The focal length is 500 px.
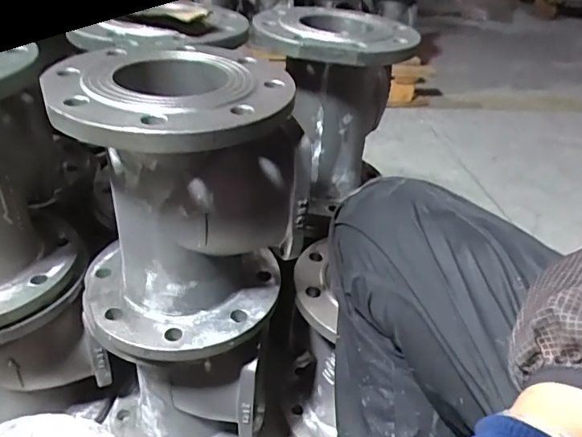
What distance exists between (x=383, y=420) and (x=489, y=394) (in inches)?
4.41

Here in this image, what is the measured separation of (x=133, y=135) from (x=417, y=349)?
27.0cm

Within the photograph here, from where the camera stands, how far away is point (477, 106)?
6.374ft

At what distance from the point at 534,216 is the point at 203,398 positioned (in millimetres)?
1009

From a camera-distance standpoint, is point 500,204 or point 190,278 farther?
point 500,204

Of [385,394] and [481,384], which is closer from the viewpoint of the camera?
[481,384]

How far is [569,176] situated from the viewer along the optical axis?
149.1 centimetres

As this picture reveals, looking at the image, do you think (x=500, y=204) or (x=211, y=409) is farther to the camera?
(x=500, y=204)

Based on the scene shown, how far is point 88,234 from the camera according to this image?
841 mm

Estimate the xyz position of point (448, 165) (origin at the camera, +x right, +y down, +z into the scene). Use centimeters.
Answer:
(47.8, -16.3, 152.7)

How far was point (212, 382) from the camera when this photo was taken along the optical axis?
1.883 ft

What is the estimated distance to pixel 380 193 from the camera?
43.7 cm

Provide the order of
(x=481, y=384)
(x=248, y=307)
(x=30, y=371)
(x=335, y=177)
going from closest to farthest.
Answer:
(x=481, y=384) < (x=248, y=307) < (x=30, y=371) < (x=335, y=177)

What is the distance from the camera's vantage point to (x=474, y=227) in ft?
1.347

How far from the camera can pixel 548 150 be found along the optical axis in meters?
1.628

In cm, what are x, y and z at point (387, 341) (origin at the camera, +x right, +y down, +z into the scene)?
(8.3, 10.7, 43.4)

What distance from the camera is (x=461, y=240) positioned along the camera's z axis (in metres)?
0.400

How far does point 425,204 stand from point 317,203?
12.60 inches

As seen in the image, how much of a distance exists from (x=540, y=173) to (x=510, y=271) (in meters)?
1.246

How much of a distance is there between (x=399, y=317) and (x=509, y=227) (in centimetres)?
12.3

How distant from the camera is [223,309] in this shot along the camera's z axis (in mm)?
528

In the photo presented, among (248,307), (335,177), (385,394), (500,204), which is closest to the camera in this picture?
(385,394)

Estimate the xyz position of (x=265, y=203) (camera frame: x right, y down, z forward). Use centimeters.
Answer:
(-2.3, -1.4, 46.5)
